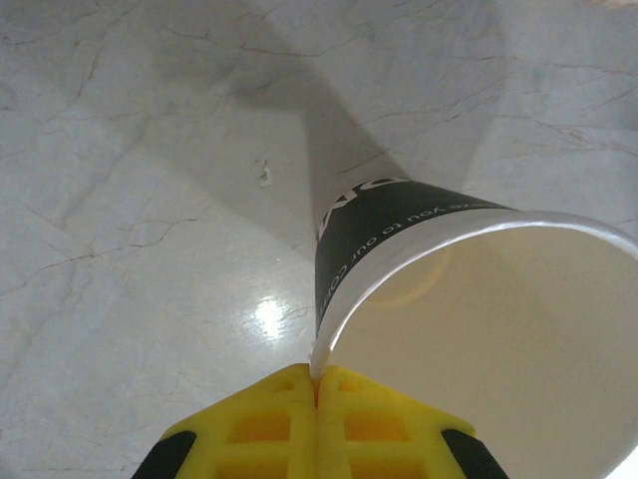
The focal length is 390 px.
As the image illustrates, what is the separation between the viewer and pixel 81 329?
0.192m

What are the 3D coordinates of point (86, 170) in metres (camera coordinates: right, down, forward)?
(-0.098, -0.030, 0.167)

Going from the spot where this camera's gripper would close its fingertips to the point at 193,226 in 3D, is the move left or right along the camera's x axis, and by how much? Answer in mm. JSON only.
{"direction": "left", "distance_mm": 56}

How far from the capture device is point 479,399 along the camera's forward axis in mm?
129

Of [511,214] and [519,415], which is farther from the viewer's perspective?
[519,415]

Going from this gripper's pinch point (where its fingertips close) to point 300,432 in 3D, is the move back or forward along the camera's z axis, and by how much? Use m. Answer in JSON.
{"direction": "back", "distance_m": 0.030}

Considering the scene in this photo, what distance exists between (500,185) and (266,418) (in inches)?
6.45

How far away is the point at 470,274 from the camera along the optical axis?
15.4cm

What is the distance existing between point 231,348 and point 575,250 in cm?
16.2

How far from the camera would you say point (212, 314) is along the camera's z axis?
19.7 centimetres

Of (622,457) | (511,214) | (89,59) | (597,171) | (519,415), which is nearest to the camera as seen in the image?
(511,214)

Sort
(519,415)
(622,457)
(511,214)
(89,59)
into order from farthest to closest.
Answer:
1. (89,59)
2. (519,415)
3. (622,457)
4. (511,214)

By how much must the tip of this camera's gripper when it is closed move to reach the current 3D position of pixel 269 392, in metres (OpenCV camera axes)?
(-0.009, -0.005, -0.016)

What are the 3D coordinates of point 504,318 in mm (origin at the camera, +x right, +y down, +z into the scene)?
(66, 27, 135)

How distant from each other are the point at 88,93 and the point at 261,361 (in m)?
0.149

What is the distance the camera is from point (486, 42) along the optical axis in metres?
0.165

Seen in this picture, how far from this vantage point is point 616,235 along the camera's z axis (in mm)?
78

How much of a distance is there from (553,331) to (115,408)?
213 mm

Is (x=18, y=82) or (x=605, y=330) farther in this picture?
(x=18, y=82)

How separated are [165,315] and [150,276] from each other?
22 mm

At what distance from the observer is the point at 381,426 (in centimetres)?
7.1

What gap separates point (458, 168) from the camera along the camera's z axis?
0.182 meters

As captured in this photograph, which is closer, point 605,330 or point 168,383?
point 605,330

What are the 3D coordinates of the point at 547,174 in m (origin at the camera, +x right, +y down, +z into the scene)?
(0.113, -0.032, 0.188)

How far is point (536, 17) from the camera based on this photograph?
0.535 feet

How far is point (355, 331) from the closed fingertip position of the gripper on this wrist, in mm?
68
